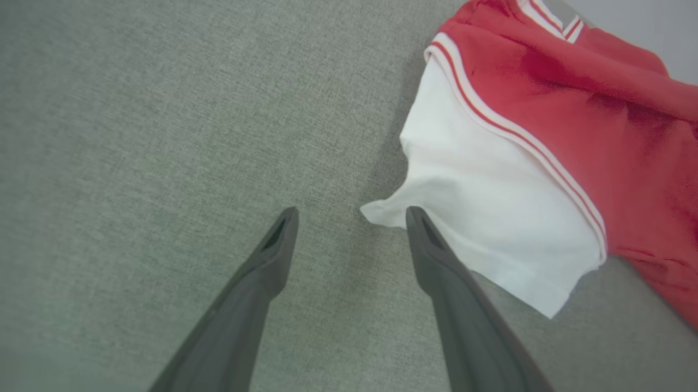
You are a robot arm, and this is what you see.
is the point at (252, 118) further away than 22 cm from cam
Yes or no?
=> no
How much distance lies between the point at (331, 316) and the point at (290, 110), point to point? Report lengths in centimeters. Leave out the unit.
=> 10.5
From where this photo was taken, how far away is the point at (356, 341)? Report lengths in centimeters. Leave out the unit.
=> 12.9
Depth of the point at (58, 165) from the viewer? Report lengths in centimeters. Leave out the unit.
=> 10.5
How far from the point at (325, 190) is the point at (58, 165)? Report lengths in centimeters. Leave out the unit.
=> 11.5
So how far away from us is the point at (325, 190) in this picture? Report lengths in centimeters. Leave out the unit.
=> 13.3
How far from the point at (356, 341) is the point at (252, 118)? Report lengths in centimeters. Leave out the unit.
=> 12.1
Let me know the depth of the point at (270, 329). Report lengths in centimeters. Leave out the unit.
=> 11.9
